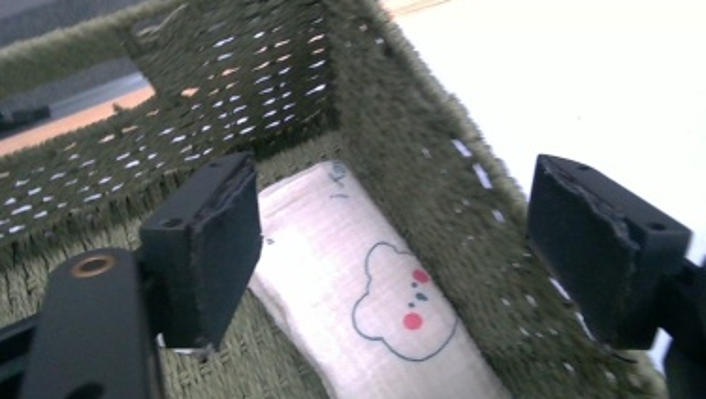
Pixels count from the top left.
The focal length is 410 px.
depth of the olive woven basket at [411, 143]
Roughly 0.167 m.
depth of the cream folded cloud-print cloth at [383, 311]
Roughly 0.215 m.
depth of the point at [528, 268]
Roughly 0.122 m.
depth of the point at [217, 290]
Roughly 0.083 m.
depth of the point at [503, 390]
Roughly 0.197 m.
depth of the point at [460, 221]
Roughly 0.158 m.
